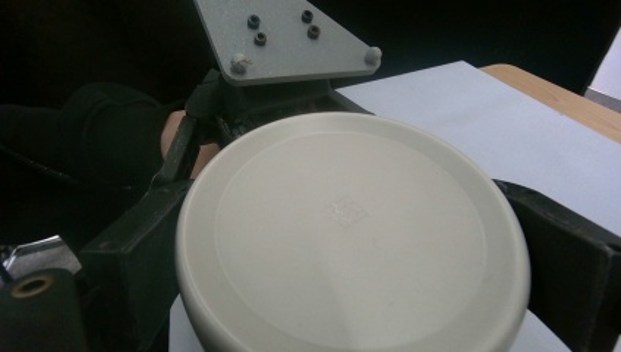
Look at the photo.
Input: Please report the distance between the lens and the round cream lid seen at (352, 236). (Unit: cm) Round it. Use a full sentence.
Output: The round cream lid seen at (352, 236) is at a depth of 7 centimetres.
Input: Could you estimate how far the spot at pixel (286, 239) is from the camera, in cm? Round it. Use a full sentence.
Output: The camera is separated from the spot at pixel (286, 239) by 7 centimetres.
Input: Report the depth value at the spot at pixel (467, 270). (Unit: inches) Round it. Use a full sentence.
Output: Measured from the camera, the spot at pixel (467, 270) is 3 inches away.
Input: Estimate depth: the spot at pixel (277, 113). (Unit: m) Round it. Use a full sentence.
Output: The spot at pixel (277, 113) is at a depth of 0.15 metres.
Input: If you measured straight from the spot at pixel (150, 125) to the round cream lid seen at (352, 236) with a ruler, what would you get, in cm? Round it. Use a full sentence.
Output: The Euclidean distance from the spot at pixel (150, 125) to the round cream lid seen at (352, 236) measures 21 centimetres.
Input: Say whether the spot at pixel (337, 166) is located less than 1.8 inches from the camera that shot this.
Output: nope
